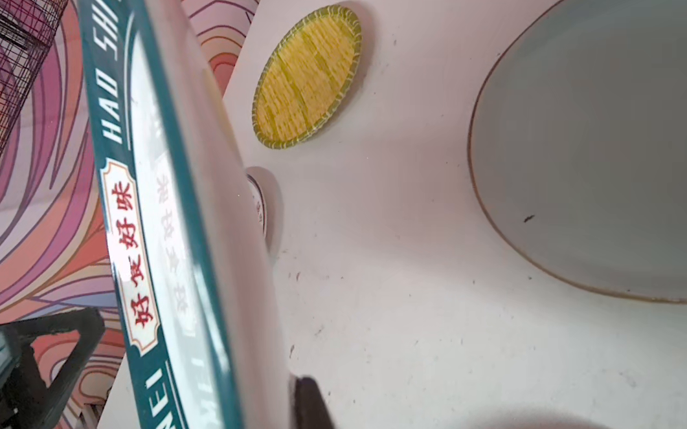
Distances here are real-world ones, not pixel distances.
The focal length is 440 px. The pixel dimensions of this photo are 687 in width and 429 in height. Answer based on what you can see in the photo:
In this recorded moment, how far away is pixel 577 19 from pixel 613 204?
127mm

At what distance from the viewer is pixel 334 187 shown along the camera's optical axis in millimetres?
446

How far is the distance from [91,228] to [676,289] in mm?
661

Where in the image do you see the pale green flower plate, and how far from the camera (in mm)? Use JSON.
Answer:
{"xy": [653, 118], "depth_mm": 286}

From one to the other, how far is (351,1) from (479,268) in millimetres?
355

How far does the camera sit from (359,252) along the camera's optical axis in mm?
400

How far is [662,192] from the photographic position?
10.78 inches

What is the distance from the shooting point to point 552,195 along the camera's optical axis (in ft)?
1.01

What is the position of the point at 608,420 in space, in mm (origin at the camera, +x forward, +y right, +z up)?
(264, 134, -97)

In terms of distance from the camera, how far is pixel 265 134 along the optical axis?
0.52m

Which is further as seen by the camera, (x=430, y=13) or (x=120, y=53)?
(x=430, y=13)

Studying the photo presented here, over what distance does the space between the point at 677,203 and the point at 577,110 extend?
79mm

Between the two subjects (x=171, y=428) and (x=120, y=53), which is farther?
(x=171, y=428)

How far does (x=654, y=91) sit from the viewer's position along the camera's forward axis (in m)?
0.29

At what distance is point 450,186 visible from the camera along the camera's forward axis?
0.36 metres

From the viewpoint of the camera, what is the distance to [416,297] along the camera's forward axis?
1.161ft

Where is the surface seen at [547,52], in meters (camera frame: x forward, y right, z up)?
(0.333, 0.147, 0.113)

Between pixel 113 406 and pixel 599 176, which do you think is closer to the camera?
pixel 599 176
